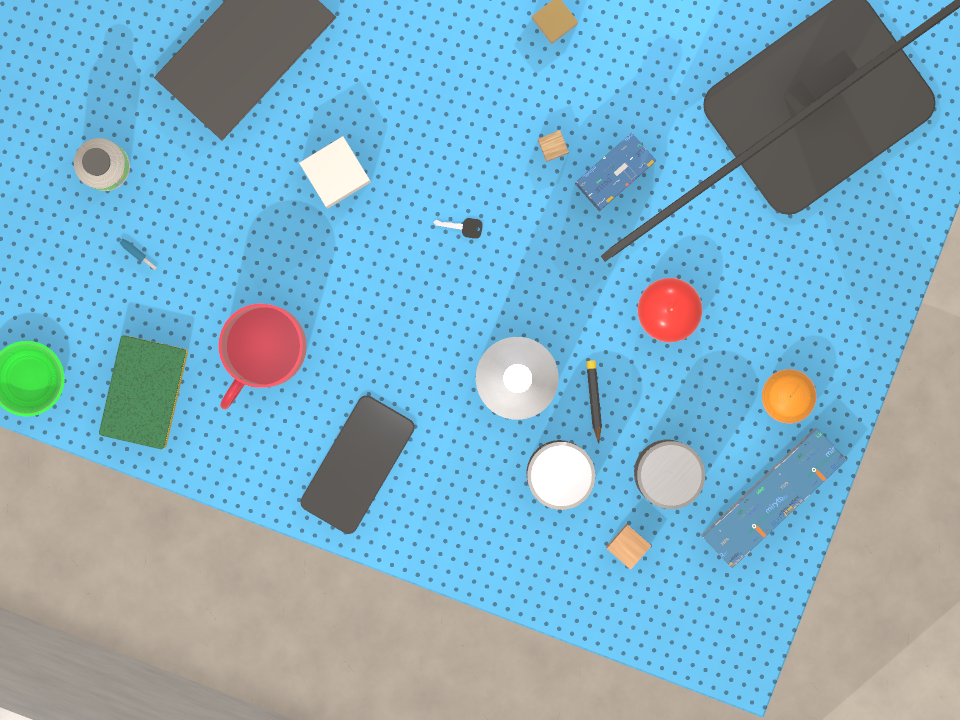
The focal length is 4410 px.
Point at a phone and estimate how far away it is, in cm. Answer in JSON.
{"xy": [357, 464], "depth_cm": 489.0}
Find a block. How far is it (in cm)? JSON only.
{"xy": [335, 172], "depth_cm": 484.1}
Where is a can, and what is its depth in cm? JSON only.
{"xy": [560, 475], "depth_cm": 478.8}
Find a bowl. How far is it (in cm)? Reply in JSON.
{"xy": [29, 378], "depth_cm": 489.4}
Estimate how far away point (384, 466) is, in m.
4.890
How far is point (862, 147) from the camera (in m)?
4.888
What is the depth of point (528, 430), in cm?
489.8
